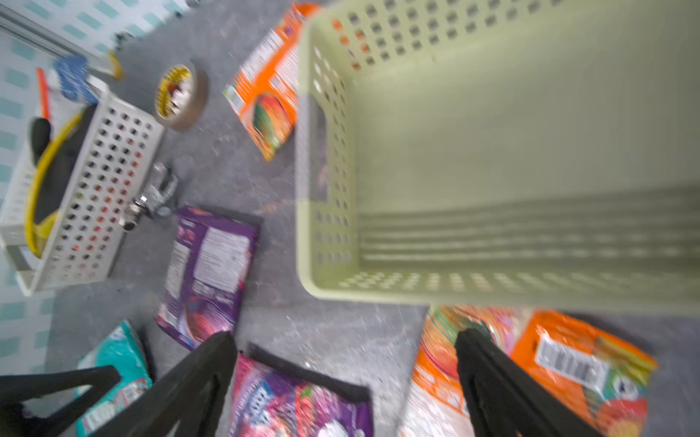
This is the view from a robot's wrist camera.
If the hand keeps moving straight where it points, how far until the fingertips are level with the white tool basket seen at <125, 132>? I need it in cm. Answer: 30.2
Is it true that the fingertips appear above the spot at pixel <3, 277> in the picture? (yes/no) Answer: no
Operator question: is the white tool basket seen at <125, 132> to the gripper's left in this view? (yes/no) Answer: yes
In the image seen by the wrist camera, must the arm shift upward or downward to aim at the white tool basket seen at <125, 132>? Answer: up
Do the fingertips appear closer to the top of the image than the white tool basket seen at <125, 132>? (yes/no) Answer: no
